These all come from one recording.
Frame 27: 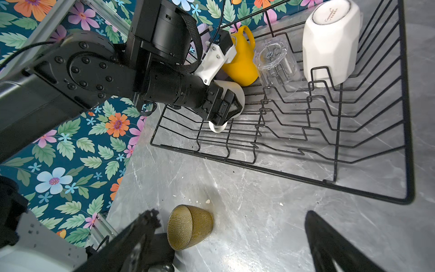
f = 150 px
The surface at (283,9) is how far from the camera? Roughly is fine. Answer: ~0.47 m.
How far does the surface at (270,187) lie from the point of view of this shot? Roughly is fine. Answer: ~0.31 m.
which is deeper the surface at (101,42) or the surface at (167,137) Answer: The surface at (167,137).
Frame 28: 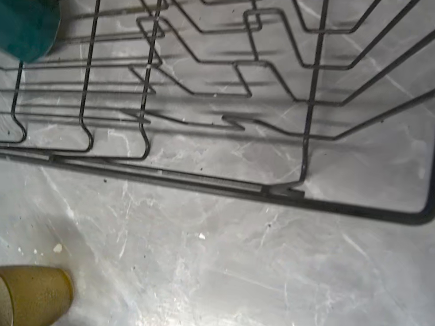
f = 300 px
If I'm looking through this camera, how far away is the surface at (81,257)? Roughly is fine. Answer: ~0.30 m.
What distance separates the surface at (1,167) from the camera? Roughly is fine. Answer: ~0.36 m.
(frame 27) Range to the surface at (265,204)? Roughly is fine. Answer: ~0.30 m.
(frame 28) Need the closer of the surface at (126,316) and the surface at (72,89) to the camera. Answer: The surface at (126,316).
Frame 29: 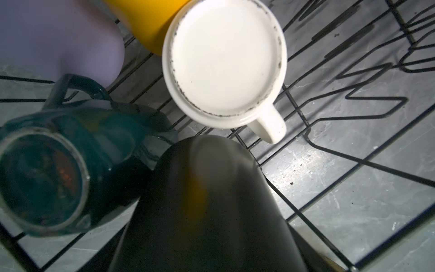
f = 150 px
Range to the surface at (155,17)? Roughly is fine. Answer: ~0.10 m.
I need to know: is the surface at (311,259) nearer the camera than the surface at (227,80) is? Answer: Yes.
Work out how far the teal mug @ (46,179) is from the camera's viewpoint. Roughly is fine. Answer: ~0.07 m.
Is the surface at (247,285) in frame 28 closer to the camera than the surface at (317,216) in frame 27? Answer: No.
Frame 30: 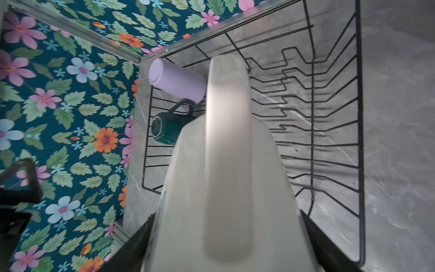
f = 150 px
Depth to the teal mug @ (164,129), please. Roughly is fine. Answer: ~0.34 m.
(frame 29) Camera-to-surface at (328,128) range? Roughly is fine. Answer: ~0.21 m.
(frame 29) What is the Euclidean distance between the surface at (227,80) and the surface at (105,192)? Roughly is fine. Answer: ~0.09 m.
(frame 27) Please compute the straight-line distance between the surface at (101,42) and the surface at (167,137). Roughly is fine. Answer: ~0.43 m.
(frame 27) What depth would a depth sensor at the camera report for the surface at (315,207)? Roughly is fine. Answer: ~0.26 m.
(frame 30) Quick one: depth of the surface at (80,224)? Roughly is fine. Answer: ~0.62 m.
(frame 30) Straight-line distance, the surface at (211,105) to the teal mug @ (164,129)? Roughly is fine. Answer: ~0.31 m.
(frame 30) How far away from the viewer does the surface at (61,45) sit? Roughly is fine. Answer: ~0.56 m.
